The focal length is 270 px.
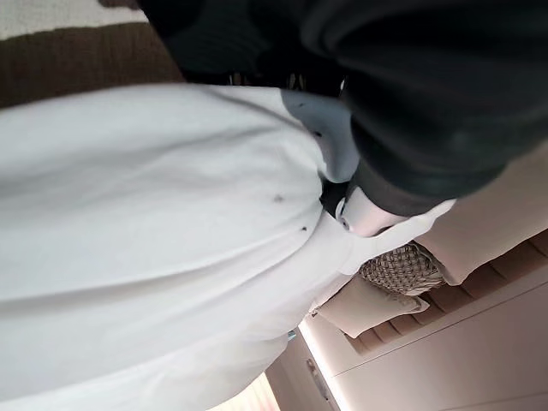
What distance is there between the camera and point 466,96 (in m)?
0.112

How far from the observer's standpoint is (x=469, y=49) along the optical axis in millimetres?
101

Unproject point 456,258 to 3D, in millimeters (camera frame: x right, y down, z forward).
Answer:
(623, 131, 948)

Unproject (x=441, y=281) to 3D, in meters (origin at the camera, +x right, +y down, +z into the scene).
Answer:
(0.619, 0.232, 1.032)

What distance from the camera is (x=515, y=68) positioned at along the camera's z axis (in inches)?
3.89

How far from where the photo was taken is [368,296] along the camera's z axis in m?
1.142

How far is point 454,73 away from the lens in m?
0.108

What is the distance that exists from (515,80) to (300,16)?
0.318 ft

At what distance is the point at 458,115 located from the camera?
12.0 centimetres

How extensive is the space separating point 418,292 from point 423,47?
113.7 centimetres

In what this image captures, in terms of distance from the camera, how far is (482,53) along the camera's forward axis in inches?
3.92

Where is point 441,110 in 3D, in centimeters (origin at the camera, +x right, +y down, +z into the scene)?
(7.3, -5.1, 12.2)

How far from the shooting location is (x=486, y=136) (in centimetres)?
12.3

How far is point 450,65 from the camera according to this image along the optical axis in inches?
4.18
